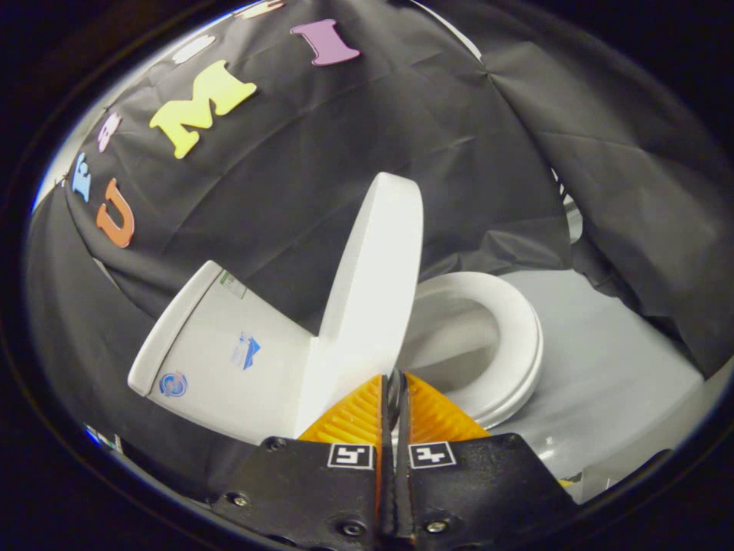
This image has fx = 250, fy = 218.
Checking: how far is the tank seen at <219, 352> from my camera right now (m)? A rough figure will do.
0.37 metres
Checking: how far is the surface at <539, 425> from my camera right now (m)? A rough figure will do.
0.37 metres
Checking: how far is the surface at <222, 148> from my camera right now (m)? A rough figure will do.
0.64 metres
Checking: how far is the seat seen at <509, 337> from my camera right now (m)? A rough figure will do.
0.31 metres
